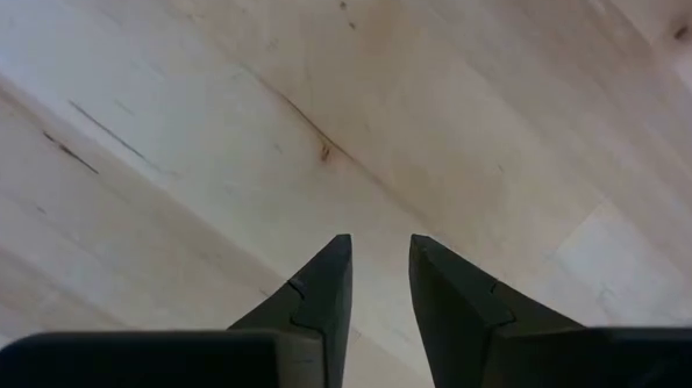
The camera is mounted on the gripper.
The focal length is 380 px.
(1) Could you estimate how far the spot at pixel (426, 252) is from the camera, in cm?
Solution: 9.2 cm
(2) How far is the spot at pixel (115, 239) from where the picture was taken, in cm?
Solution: 11.8 cm
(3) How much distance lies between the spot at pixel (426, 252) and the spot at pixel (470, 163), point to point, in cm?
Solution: 4.3 cm
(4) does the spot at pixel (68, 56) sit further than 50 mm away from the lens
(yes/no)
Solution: yes
